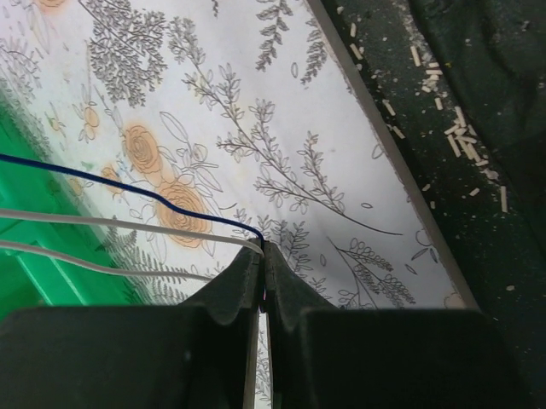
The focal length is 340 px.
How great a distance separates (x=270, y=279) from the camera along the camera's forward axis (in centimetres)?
9.8

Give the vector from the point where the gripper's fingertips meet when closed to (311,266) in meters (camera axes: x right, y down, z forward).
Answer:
(0.022, 0.009, 0.004)

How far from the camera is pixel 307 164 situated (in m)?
0.14

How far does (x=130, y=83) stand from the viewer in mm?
170

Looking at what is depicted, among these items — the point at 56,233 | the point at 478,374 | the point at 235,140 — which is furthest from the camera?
the point at 56,233

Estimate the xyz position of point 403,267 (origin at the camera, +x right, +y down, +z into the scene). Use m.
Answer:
(0.054, 0.024, 0.131)

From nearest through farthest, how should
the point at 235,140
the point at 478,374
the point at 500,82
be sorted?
the point at 478,374, the point at 500,82, the point at 235,140

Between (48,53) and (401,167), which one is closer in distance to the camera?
(401,167)

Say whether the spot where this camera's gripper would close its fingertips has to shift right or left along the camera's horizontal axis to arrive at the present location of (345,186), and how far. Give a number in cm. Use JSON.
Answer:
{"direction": "right", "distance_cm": 3.3}

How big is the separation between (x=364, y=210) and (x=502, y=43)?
2.63 inches

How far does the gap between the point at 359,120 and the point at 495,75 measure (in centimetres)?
4.1

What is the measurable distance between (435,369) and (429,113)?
0.357ft

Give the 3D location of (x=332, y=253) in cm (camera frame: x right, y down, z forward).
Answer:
(2.9, 2.0, 14.5)

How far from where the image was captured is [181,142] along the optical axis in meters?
0.17

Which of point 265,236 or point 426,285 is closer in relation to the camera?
point 426,285

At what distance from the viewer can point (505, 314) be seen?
0.12 metres

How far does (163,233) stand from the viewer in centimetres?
20.0

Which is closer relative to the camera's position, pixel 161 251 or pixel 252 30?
pixel 252 30

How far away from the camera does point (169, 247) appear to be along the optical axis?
0.20 m

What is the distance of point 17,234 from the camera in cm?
20.8

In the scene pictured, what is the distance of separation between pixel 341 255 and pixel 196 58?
106 millimetres

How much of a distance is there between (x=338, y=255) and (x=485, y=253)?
0.180ft

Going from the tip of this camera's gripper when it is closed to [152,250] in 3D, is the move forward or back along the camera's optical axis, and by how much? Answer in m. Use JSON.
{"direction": "forward", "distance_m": 0.063}

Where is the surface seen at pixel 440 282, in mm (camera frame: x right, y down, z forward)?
(66, 28, 126)

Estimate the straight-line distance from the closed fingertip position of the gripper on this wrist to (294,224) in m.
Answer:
0.02

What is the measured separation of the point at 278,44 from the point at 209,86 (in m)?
0.04

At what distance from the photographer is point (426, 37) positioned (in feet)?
0.34
